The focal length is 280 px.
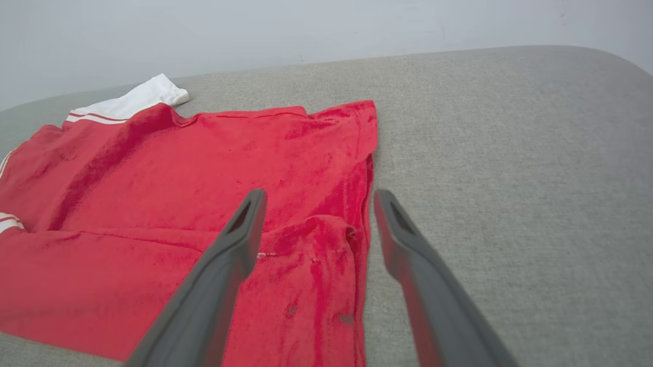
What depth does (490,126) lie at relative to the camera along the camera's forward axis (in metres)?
0.245

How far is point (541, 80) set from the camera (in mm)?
291

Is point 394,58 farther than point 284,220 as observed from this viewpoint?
Yes

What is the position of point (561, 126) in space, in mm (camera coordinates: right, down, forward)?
(206, -50, 238)

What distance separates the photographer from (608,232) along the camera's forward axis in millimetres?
171

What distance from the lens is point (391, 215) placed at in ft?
0.306

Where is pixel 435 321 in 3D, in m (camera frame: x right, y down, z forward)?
(0.026, 0.033, 0.064)

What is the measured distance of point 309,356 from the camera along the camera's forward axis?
0.142 m

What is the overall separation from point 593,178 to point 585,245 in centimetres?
6.4

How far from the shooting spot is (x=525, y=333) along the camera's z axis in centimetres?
14.3

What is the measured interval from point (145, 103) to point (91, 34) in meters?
0.397

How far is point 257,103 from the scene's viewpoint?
0.322 metres

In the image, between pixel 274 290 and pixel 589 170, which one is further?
pixel 589 170

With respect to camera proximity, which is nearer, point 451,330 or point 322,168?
point 451,330

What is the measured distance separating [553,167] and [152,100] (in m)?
0.436

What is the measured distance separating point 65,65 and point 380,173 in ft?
2.680

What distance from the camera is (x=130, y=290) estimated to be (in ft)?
0.576
